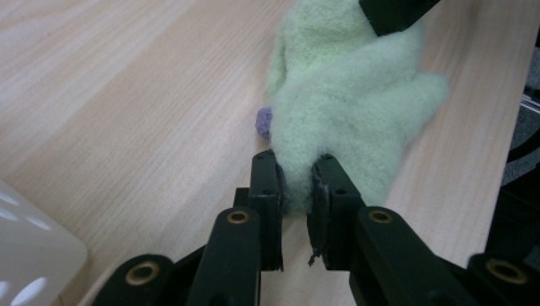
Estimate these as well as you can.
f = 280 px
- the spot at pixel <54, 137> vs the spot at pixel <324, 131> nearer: The spot at pixel <324, 131>
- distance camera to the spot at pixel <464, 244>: 12cm
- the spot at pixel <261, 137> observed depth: 13cm
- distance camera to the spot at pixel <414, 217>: 12cm
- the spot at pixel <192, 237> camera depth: 11cm
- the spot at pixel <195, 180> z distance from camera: 12cm
